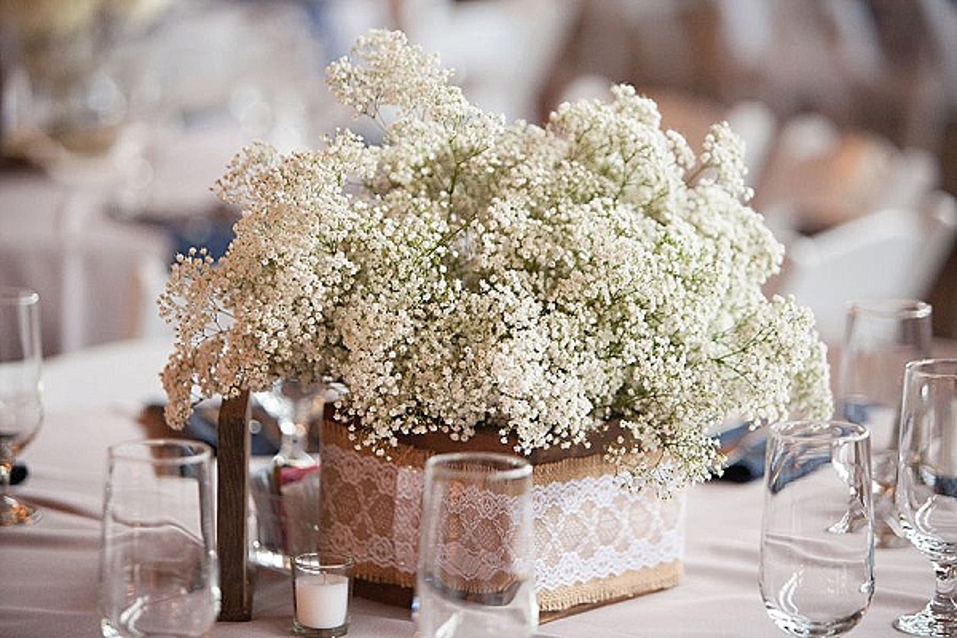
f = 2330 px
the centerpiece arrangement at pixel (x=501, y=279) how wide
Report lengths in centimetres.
Something like 39.3 cm.

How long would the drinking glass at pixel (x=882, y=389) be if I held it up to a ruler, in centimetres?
18.3 cm end to end.

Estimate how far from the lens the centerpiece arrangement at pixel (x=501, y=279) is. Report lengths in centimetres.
It's about 145.3 cm away.

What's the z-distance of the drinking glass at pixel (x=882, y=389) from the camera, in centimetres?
Estimated at 175.9 cm.

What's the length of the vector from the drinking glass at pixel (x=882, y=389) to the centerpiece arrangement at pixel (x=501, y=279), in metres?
The distance is about 0.429 m.

